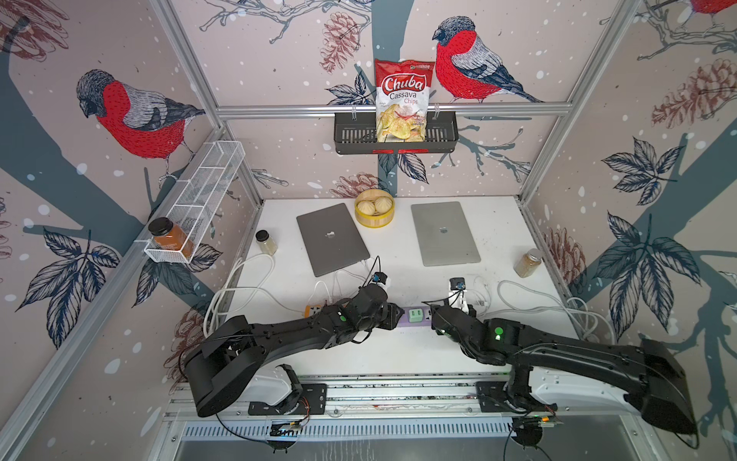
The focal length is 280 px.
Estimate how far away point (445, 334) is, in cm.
59.3
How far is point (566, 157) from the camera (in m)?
1.005
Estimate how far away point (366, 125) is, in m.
0.953
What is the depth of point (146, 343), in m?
0.667
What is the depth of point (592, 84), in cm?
87.0
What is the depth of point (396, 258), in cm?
103.9
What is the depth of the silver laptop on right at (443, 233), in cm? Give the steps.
Real span ≈ 21.6 cm
Endpoints: (417, 238), (469, 228)
Span in pixels = √((469 − 417)² + (238 − 228)²) = 53 px
Distance from the camera = focal length × real span / span in pixels = 280 × 21.6 / 53 = 114.1 cm
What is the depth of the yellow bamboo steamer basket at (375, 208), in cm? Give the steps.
Real span ≈ 16.3 cm
Endpoints: (355, 208), (395, 208)
Span in pixels = 395 − 355 = 40 px
Distance from the camera = focal length × real span / span in pixels = 280 × 16.3 / 40 = 114.1 cm
